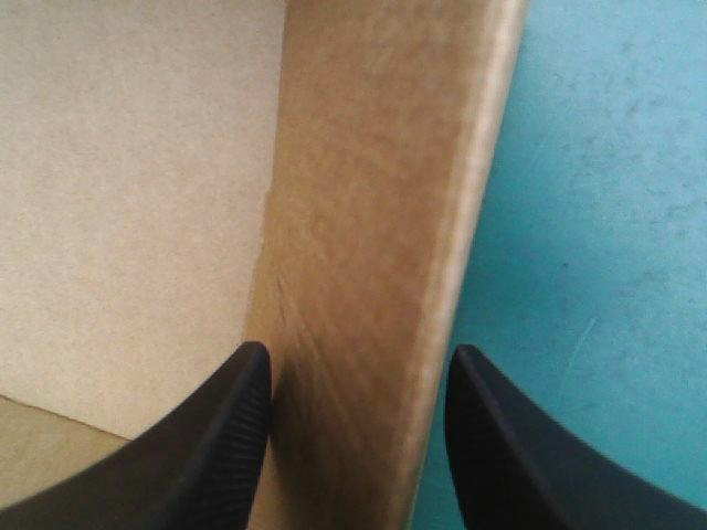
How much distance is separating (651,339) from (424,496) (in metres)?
0.093

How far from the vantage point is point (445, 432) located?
11.9 cm

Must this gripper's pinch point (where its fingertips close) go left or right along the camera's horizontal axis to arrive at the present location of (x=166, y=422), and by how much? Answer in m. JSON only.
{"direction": "left", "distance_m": 0.030}

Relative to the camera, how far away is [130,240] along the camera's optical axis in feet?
0.669

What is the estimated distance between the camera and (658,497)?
0.067 m

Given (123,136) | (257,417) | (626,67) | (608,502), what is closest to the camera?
(608,502)

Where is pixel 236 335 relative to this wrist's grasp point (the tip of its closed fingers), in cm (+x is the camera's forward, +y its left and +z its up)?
(7.8, 4.4, -0.3)

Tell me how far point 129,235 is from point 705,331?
193 mm

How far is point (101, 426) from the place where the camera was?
22.4 cm

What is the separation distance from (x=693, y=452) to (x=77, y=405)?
0.224m

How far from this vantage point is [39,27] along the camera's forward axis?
7.78 inches

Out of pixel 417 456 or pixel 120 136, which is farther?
pixel 120 136

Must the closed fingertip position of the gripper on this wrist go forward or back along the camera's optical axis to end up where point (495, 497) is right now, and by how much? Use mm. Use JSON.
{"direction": "back", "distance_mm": 36}

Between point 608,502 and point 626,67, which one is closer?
point 608,502

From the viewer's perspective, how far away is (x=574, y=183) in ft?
0.542

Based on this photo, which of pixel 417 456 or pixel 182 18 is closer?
pixel 417 456

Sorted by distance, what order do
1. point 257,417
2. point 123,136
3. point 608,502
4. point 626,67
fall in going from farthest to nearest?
1. point 123,136
2. point 626,67
3. point 257,417
4. point 608,502

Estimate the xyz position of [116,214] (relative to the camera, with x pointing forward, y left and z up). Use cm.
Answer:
(20.4, 8.7, 0.9)

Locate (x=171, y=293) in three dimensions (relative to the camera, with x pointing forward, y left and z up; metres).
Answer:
(0.204, 0.067, -0.020)

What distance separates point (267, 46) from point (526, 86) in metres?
0.083

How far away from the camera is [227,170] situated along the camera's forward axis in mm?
190

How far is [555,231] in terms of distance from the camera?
0.554 feet

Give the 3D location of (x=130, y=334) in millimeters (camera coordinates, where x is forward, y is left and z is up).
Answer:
(211, 85, -36)

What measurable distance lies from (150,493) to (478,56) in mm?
71

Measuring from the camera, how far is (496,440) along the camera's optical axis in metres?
0.086

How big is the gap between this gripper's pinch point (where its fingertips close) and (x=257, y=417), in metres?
0.025
